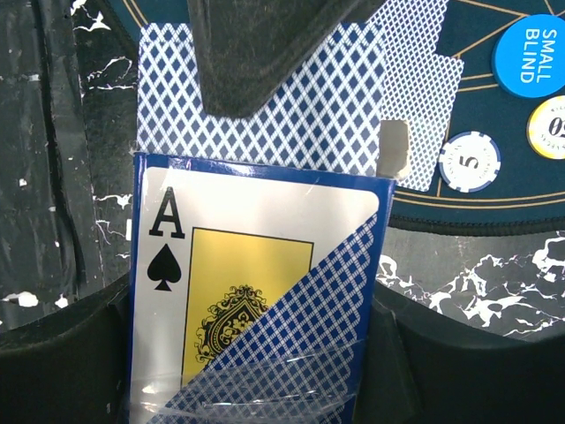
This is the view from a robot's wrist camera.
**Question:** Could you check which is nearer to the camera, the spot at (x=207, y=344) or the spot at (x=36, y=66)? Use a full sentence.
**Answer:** Checking the spot at (x=207, y=344) against the spot at (x=36, y=66), the one with less depth is the spot at (x=207, y=344).

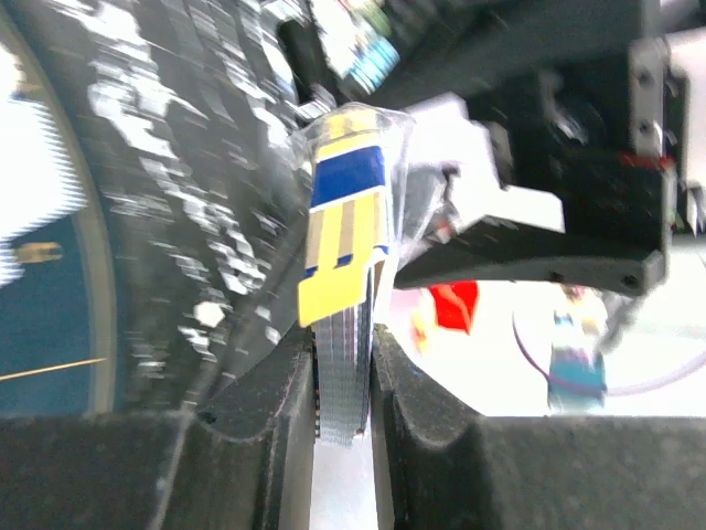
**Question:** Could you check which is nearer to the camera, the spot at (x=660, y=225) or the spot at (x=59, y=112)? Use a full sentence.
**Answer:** Checking the spot at (x=660, y=225) against the spot at (x=59, y=112), the one with less depth is the spot at (x=660, y=225).

